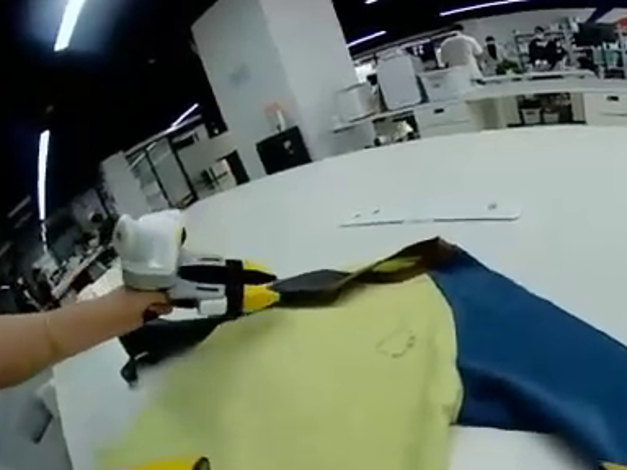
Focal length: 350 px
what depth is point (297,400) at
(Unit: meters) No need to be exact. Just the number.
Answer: 0.26
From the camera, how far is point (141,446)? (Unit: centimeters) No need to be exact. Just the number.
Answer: 29
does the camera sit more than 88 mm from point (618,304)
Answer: yes
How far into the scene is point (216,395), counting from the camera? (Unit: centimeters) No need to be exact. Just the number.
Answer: 31
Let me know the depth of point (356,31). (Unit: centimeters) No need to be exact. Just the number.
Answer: 539
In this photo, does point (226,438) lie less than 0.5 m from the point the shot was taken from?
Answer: yes
